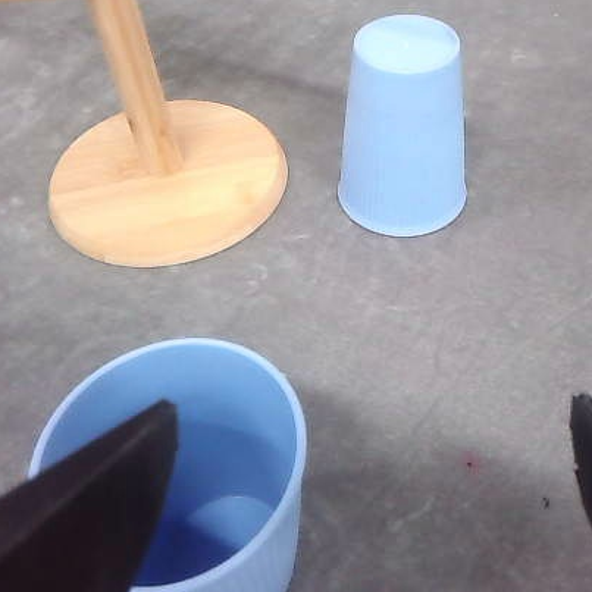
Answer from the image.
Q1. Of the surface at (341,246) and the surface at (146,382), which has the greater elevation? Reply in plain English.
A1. It's the surface at (146,382).

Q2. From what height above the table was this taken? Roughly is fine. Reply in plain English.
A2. The camera is at 0.30 meters.

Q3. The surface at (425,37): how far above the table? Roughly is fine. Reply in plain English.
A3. It's 0.11 meters up.

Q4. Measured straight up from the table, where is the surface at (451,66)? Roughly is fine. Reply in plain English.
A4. Its height is 0.10 meters.

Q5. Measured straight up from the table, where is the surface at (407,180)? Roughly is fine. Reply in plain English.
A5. Its height is 0.04 meters.

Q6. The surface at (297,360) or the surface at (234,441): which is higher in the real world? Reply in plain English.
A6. It's the surface at (234,441).

